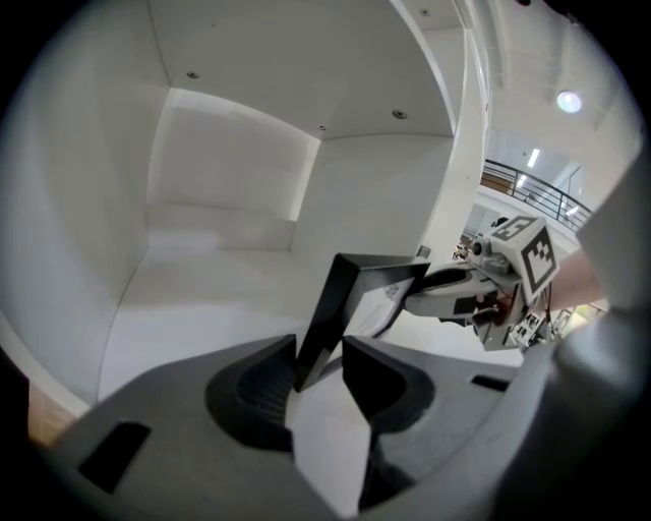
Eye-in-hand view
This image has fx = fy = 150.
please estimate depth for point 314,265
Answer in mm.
Depth: 262 mm.
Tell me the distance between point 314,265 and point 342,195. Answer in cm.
My estimate is 12.2 cm.
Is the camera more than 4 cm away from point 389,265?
Yes.
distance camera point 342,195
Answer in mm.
Around 213 mm.
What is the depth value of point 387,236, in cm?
16.6 cm or so.
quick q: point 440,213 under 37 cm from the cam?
No.
